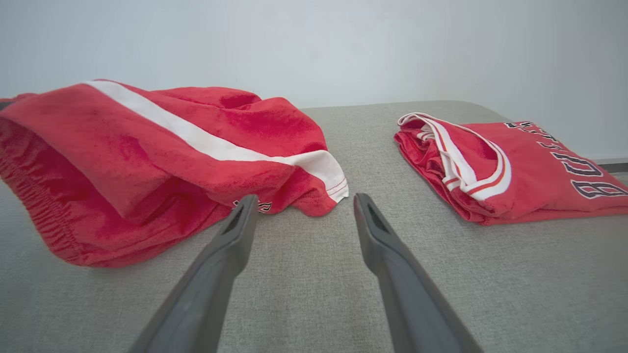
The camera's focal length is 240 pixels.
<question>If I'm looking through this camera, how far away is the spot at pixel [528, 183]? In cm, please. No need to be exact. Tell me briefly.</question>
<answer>The depth of the spot at pixel [528, 183] is 20 centimetres.</answer>
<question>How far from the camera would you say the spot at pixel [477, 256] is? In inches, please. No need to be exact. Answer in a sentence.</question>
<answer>From the lens, the spot at pixel [477, 256] is about 7 inches away.</answer>
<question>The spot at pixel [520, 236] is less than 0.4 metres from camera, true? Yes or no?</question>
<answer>Yes.</answer>
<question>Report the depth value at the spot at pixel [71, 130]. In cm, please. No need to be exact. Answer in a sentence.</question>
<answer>In this image, the depth of the spot at pixel [71, 130] is roughly 13 centimetres.</answer>
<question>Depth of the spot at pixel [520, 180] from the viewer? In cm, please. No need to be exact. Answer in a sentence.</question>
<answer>The z-distance from the camera to the spot at pixel [520, 180] is 20 centimetres.</answer>
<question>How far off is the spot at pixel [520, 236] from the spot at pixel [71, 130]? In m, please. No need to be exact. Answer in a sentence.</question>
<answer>The 3D distance between the spot at pixel [71, 130] and the spot at pixel [520, 236] comes to 0.33 metres.</answer>
